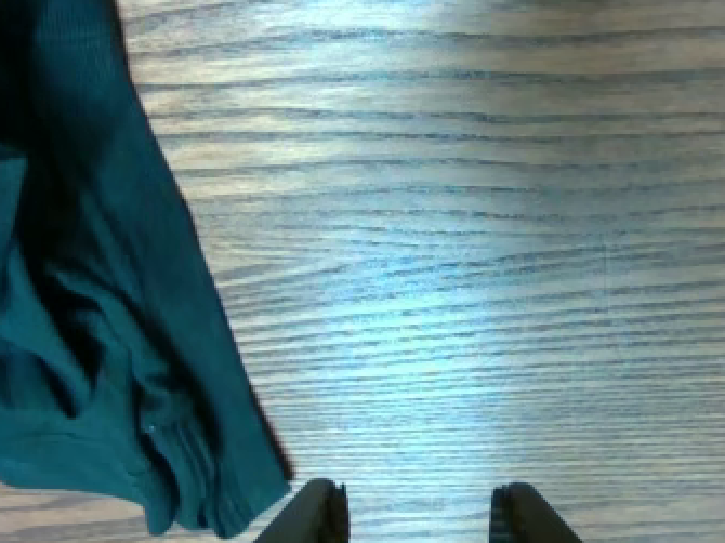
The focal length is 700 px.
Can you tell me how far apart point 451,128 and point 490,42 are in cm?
2.1

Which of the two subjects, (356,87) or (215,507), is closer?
(356,87)

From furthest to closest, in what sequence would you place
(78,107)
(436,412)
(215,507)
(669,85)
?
(215,507) > (436,412) > (78,107) > (669,85)

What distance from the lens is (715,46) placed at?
0.139 metres

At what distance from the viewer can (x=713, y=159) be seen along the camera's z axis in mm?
151

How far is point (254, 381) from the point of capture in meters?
0.213

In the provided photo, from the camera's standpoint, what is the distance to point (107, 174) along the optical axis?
178mm

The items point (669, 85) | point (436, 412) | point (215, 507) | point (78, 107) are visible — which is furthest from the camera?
point (215, 507)

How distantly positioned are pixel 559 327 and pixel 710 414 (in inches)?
2.02

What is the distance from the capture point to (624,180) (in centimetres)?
15.8

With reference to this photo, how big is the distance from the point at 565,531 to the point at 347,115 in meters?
0.112

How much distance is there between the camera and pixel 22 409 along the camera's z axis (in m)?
0.203

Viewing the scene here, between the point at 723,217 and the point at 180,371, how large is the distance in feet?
0.500

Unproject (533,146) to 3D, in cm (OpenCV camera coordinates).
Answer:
(3.9, -2.9, 15.8)

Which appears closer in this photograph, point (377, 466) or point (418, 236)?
point (418, 236)

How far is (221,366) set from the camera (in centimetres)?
20.9

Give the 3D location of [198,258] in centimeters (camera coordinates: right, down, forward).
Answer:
(-4.4, -0.4, 19.2)

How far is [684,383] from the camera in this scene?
0.184 m

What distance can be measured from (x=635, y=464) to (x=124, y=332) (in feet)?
0.495

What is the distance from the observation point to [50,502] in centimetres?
26.3

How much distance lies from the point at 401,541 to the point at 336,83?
158mm

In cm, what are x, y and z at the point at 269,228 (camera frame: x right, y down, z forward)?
(-2.3, -1.1, 18.3)

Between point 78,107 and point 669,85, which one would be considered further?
point 78,107
